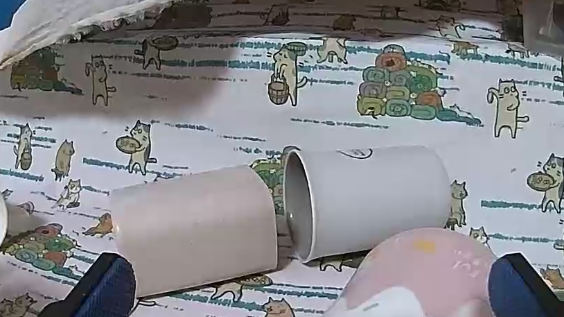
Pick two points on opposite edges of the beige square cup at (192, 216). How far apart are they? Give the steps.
True span ~ 7.4 cm
Opposite edges: (184, 175), (207, 285)
Apparent span = sqrt((207 - 184)**2 + (285 - 175)**2) = 112 px
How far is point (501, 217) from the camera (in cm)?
34.7
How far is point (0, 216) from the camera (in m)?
0.28
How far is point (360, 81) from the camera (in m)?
0.36
